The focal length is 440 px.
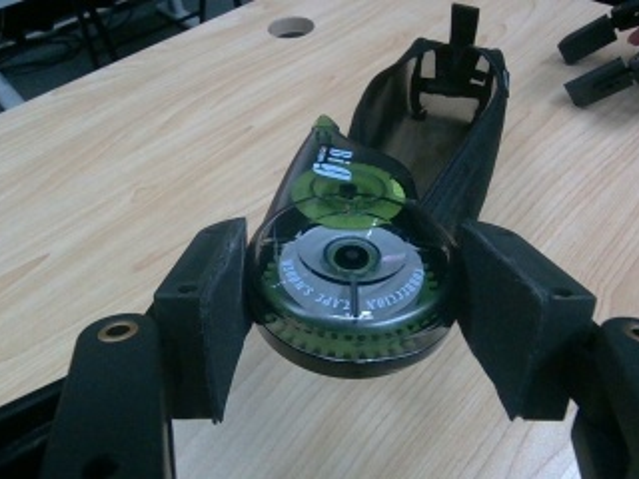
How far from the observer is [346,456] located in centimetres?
19.7

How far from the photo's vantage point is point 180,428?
207 millimetres

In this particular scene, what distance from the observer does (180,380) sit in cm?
7.6

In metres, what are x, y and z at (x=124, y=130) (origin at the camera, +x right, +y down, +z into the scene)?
(-0.164, -0.092, 0.361)

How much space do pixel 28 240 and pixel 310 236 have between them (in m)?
0.27

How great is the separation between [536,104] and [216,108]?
0.875 ft

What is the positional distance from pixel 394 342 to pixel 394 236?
25 mm

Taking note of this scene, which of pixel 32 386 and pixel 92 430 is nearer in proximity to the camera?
pixel 92 430

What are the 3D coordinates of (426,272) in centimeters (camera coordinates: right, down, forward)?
(2.4, 0.7, 9.7)

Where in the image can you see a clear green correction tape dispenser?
(350, 280)

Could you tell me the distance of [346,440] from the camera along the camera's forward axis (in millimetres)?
201

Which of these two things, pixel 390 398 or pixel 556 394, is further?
pixel 390 398

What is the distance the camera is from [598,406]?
68 millimetres

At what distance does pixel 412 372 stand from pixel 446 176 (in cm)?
9.9

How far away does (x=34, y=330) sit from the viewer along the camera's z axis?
24.5 cm

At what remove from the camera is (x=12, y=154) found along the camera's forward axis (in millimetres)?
349

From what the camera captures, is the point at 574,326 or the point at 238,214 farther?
the point at 238,214

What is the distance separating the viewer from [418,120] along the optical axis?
1.142 feet
